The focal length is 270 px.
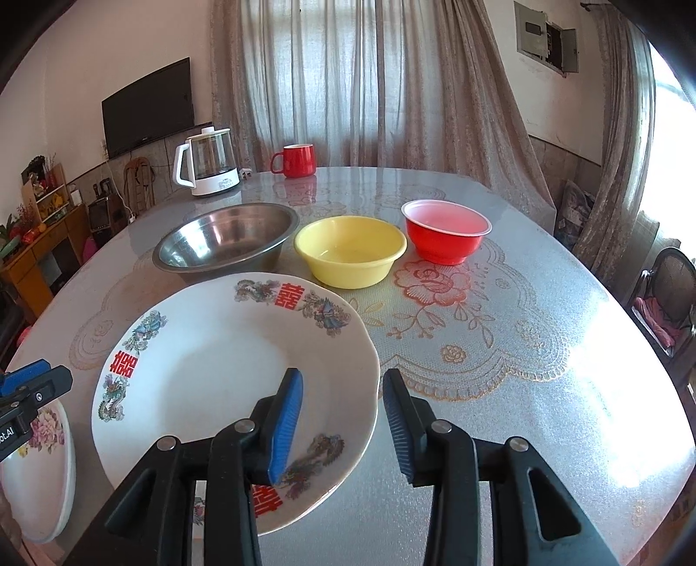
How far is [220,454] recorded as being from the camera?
0.062 m

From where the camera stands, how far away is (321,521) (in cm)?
10.9

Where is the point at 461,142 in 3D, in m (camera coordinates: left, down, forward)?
(-0.749, -1.019, 1.335)

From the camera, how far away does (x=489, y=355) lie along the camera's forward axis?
0.659 ft

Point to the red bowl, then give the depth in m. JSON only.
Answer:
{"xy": [446, 235], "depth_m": 0.263}

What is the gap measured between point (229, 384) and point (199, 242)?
0.711ft

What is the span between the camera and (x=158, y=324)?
183mm

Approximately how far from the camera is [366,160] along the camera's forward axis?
5.384ft

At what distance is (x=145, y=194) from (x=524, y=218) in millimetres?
2483

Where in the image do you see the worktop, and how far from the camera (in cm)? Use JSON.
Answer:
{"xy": [544, 370], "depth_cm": 18.2}

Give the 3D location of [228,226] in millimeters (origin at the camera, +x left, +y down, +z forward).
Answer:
(151, -103, 321)

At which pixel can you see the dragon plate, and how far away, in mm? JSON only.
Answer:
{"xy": [209, 361], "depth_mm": 184}

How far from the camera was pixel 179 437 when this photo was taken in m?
0.139

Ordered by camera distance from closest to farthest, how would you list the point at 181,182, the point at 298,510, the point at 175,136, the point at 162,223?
the point at 298,510 < the point at 162,223 < the point at 181,182 < the point at 175,136

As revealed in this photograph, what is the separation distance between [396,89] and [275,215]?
1662mm

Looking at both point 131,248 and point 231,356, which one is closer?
point 231,356

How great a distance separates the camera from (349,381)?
14.7 centimetres

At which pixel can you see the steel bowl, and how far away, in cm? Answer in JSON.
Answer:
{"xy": [226, 239], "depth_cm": 32.1}

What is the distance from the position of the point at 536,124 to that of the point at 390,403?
2.589 m

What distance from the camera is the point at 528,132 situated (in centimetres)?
147.2

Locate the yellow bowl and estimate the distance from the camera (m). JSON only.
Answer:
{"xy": [350, 250], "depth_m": 0.318}

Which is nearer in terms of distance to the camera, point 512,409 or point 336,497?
point 336,497
